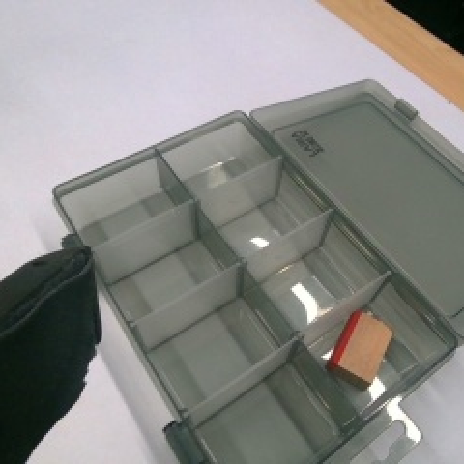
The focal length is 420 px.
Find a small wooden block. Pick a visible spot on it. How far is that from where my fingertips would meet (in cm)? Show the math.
Where the fingertips would meet: pixel (299, 256), depth ≈ 11.2 cm
Small wooden block: pixel (358, 350), depth ≈ 22.5 cm
Ahead = object depth - fingertip depth = 22.5 - 11.2 = 11.3 cm
Right of the fingertips ≈ 4.1 cm
Down from the fingertips ≈ 5.7 cm
Distance = √(ahead² + right² + down²) = √(11.3² + 4.1² + 5.7²) = 13.3 cm
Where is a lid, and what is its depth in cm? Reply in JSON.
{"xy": [449, 227], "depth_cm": 29.0}
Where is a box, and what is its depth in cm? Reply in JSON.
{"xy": [256, 202], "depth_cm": 28.4}
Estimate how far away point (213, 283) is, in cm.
21.7
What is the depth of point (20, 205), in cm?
27.7
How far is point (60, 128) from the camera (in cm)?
31.8
